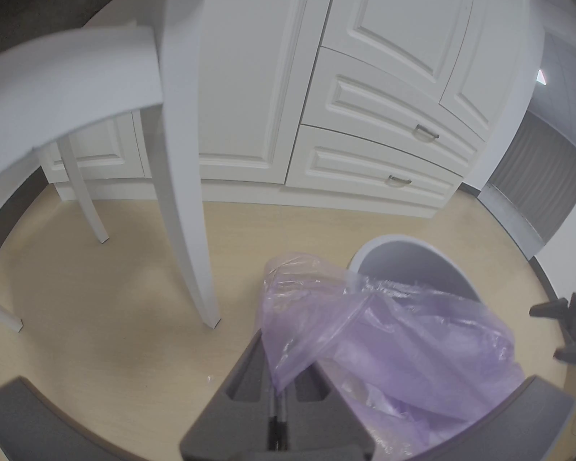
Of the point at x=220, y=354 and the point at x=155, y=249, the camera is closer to the point at x=220, y=354.
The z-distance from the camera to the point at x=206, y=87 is 32 centimeters.
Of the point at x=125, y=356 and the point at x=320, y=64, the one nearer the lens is the point at x=125, y=356.
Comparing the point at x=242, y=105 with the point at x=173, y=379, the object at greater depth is the point at x=242, y=105.
